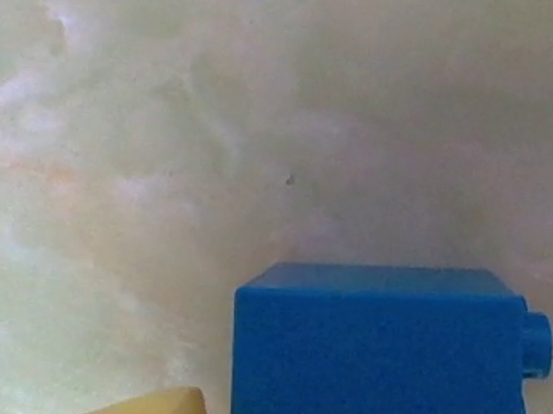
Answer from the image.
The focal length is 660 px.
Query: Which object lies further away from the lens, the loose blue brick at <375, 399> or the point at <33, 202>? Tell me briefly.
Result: Farther: the point at <33, 202>
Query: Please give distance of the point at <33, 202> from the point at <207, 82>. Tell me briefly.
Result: They're about 39mm apart.
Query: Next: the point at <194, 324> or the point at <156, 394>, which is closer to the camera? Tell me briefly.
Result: the point at <156, 394>
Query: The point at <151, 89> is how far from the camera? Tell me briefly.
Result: Looks like 125mm.
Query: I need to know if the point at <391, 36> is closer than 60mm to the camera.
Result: no
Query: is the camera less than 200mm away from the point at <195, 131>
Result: yes
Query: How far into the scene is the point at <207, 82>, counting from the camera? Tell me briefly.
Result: About 123mm from the camera.
